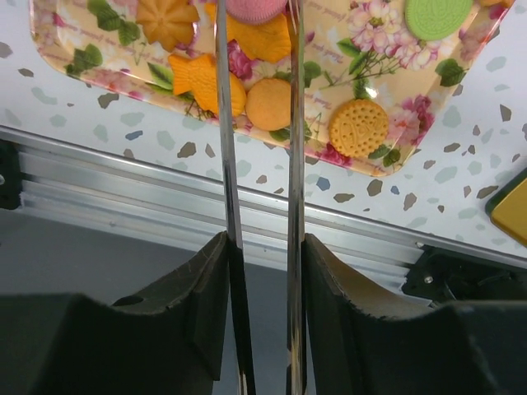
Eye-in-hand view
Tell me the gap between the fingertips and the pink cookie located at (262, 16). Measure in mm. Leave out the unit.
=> 143
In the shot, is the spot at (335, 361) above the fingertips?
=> no
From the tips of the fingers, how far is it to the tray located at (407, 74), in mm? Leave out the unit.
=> 184
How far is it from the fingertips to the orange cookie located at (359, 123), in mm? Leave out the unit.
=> 152
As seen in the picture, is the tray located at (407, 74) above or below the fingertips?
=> above
